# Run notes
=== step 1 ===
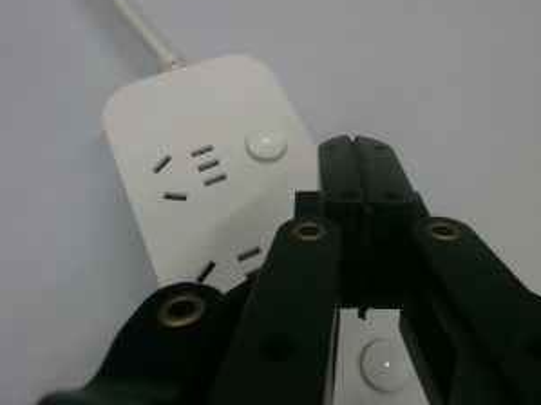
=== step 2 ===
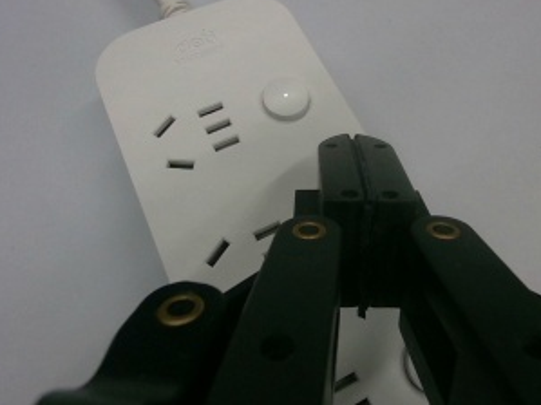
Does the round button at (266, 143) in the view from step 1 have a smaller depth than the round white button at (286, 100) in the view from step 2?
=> no
